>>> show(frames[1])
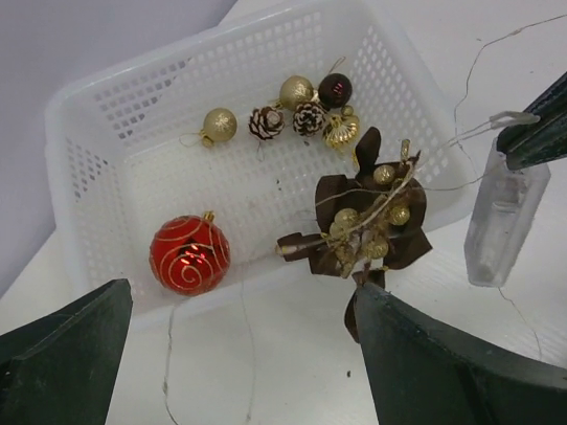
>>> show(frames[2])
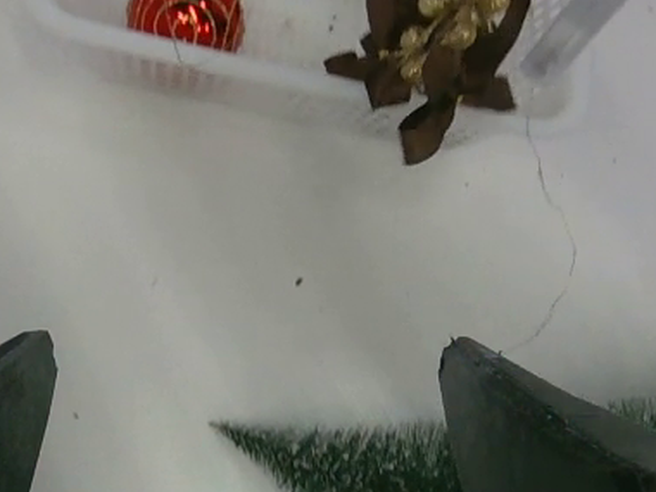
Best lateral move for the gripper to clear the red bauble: right.
